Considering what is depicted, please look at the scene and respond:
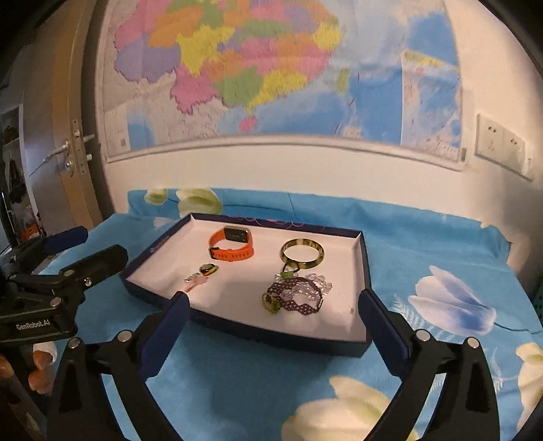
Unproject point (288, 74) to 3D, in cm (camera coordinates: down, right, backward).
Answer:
(-27.4, 2.6, -27.7)

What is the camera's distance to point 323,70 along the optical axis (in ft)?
0.848

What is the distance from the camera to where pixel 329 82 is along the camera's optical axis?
269 mm

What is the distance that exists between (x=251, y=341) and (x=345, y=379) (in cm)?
9.6

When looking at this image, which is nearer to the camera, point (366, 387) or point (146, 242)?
point (366, 387)

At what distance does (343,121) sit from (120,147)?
582mm

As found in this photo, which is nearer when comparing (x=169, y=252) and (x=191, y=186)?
(x=169, y=252)

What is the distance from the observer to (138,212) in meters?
0.494

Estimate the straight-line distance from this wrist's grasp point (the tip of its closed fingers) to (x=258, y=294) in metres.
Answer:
0.113

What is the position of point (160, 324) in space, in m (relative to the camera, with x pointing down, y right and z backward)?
(0.037, -0.047, -0.072)

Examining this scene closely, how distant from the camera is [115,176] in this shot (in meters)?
0.506

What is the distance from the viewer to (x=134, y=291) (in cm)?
21.5

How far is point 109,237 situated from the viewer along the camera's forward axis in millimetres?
350

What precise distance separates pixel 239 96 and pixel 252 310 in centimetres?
35.5

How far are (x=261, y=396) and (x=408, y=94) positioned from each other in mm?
454

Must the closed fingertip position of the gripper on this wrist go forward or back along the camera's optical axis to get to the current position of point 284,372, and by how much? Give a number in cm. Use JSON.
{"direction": "forward", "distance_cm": 2.4}

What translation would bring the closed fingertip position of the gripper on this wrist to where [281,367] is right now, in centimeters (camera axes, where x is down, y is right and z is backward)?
(8.2, 0.7, -2.9)

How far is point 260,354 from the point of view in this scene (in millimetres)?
171

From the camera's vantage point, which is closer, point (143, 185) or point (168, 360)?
point (168, 360)

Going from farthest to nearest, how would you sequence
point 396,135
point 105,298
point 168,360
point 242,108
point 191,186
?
point 191,186, point 242,108, point 396,135, point 105,298, point 168,360

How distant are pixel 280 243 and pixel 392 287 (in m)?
0.177

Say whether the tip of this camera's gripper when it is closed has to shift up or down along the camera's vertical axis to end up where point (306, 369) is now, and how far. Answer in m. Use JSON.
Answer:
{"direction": "down", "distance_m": 0.084}

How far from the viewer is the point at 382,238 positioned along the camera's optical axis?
13.03 inches

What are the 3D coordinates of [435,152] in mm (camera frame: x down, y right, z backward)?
(-150, 295, -270)

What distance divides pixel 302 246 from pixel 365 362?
19.4 cm

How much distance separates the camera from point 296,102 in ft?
0.995

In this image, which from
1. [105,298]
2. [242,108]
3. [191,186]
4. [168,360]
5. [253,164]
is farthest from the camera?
[191,186]
